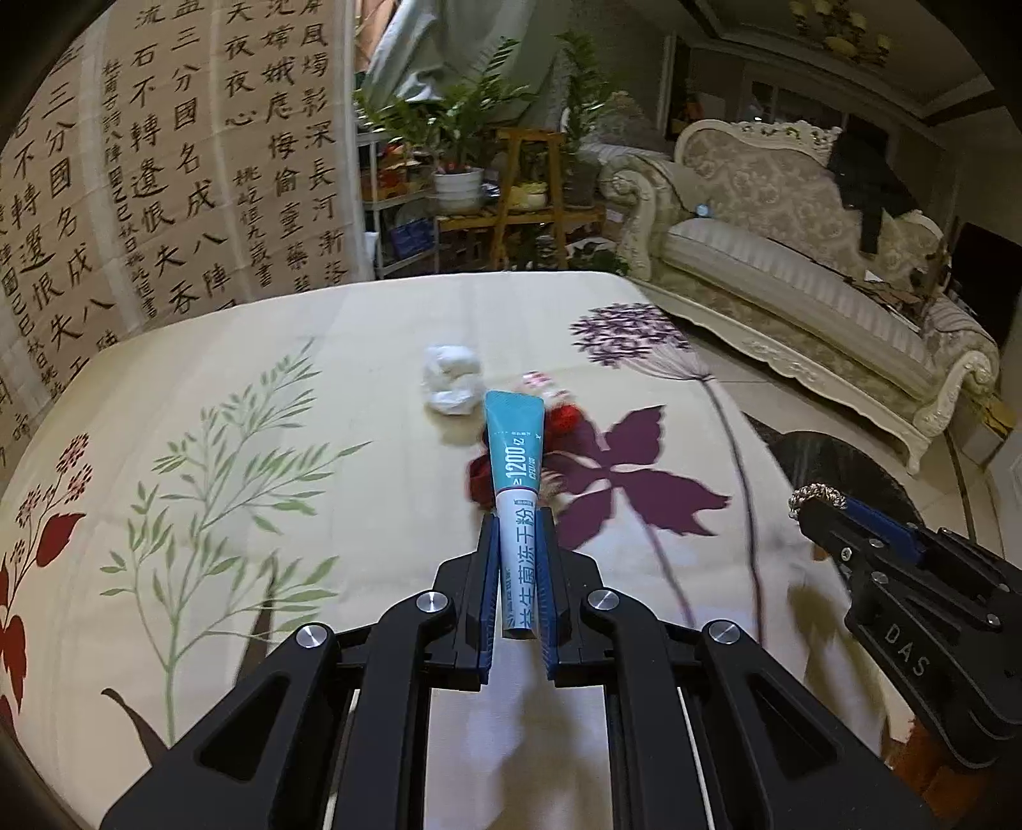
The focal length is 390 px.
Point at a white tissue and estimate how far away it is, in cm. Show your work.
Pixel: (452, 382)
Edge pixels: (423, 379), (481, 379)
Span in the image = 481 - 423 = 58 px
Physical span ≈ 3.6 cm
Depth = focal length · physical span / span in the image = 390 · 3.6 / 58 = 24.2 cm
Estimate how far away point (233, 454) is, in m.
0.208
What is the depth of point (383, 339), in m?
0.301
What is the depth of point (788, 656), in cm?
13.0
